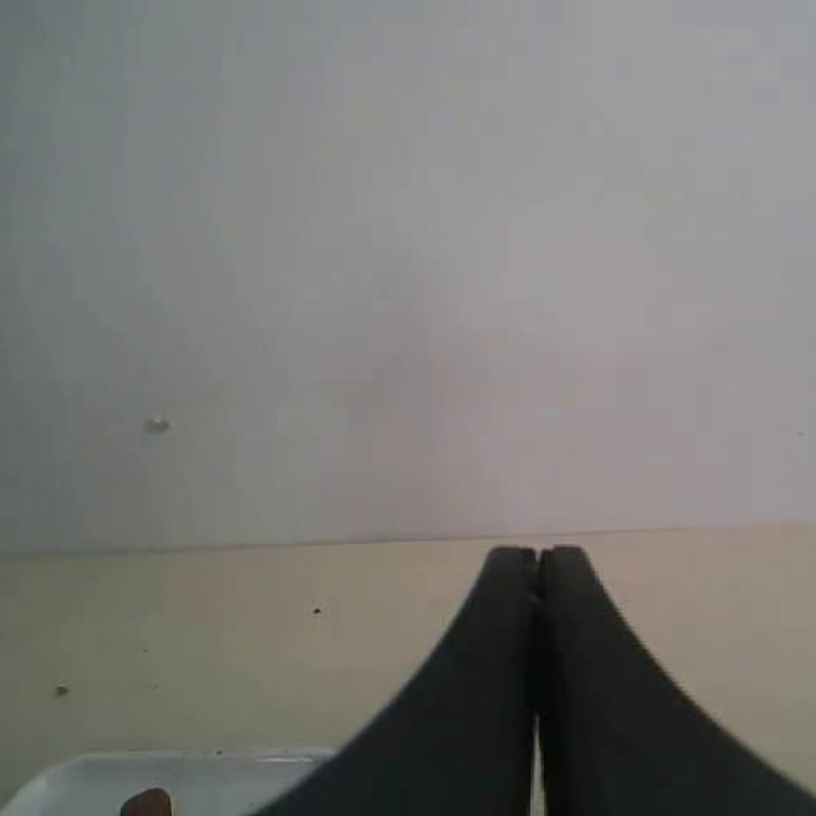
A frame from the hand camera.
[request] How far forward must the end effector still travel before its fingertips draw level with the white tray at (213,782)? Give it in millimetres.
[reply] Looks like 258 mm.
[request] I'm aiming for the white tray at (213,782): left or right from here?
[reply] I'd say left.
